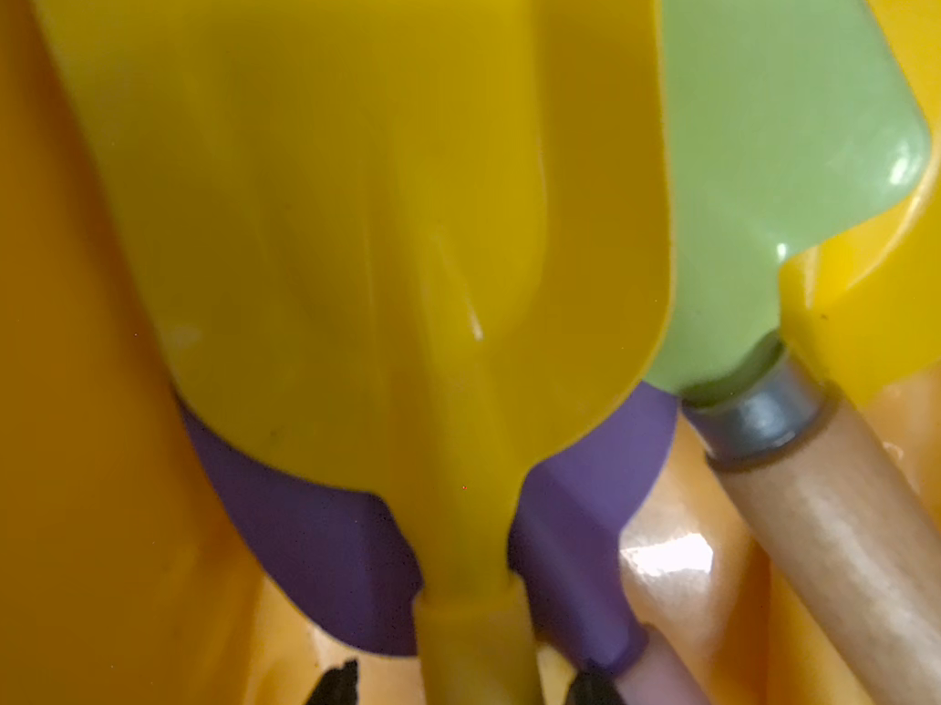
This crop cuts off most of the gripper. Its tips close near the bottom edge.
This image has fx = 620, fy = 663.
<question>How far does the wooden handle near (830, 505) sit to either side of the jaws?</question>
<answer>49 millimeters right</answer>
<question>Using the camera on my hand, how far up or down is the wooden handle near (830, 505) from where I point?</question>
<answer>32 millimeters up</answer>
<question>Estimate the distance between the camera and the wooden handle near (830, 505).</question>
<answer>83 millimeters</answer>
